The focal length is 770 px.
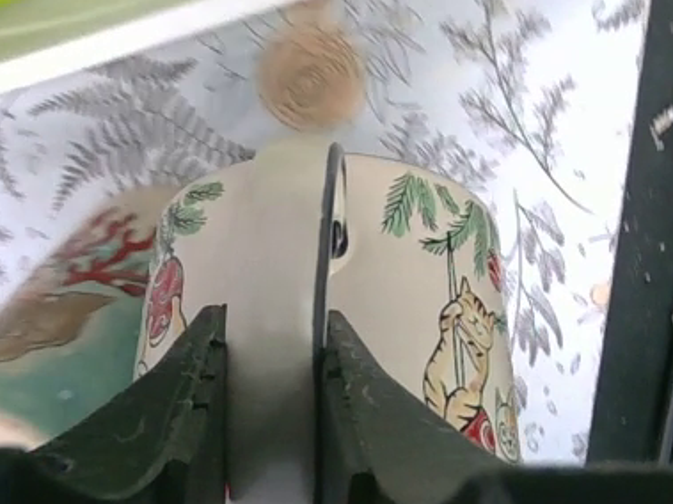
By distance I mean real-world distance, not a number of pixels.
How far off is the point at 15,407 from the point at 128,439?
0.443 ft

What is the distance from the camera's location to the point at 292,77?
283 mm

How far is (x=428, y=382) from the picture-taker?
168 mm

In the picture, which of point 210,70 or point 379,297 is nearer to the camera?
point 379,297

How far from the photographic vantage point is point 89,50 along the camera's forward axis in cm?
20.4

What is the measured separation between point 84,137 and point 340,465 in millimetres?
267

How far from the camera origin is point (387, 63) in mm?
275

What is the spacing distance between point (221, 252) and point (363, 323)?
39 millimetres

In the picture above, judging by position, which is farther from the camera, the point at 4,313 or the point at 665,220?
the point at 665,220

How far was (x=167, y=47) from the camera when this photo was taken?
0.286 m

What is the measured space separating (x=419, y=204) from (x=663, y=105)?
0.410 ft

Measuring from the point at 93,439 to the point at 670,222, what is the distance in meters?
0.252

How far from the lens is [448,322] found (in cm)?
17.8

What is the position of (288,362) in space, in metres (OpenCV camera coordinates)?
(-0.008, 0.018, 0.124)

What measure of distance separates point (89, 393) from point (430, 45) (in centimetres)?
16.2

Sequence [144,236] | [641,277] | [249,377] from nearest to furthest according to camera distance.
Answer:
[249,377] < [144,236] < [641,277]

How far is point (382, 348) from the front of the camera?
0.168m

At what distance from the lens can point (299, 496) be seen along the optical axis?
125 millimetres

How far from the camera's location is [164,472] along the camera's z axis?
2.79 inches

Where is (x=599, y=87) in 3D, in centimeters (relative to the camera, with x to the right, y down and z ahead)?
(8.9, -5.6, 26.5)

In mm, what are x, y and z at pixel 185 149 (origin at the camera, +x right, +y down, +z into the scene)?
(-61, -41, 304)

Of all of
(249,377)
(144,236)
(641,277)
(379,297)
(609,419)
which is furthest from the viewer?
(609,419)
